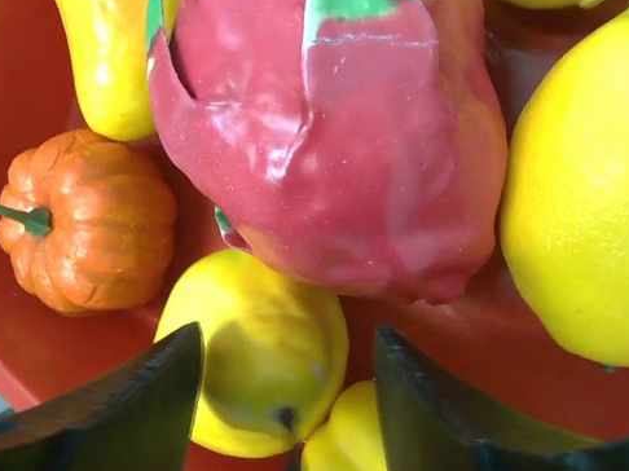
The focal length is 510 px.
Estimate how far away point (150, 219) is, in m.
0.208
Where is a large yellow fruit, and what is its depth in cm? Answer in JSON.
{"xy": [617, 199], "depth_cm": 10.8}
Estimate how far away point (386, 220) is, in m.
0.116
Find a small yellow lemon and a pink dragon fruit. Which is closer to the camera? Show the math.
Small yellow lemon: at (256, 361), depth ~ 14.5 cm
Pink dragon fruit: at (333, 122), depth ~ 10.6 cm
Depths: 10.6 < 14.5
Closer to the camera: pink dragon fruit
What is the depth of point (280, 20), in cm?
10.7
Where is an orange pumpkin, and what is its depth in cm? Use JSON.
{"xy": [88, 238], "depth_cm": 19.9}
